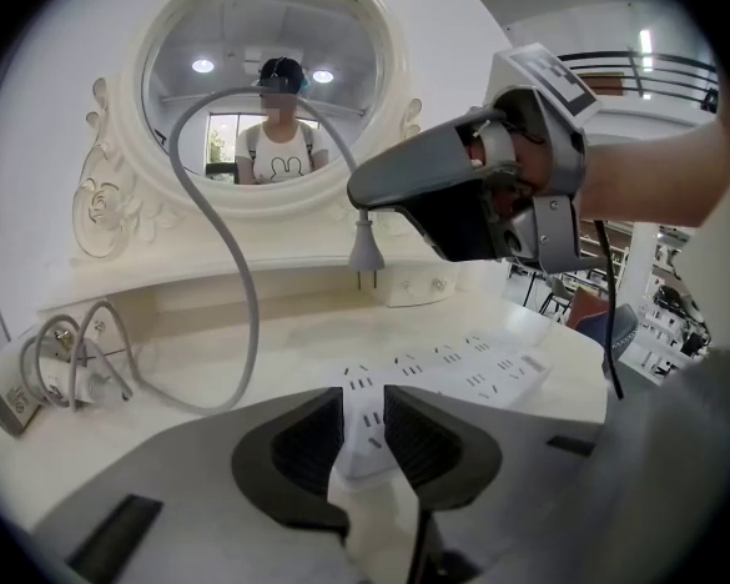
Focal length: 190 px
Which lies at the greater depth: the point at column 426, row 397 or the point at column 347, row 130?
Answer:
point at column 347, row 130
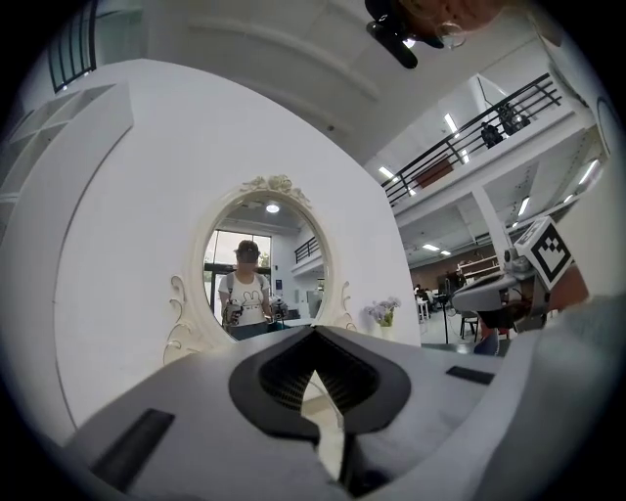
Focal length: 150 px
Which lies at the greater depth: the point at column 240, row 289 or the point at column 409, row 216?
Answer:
point at column 409, row 216
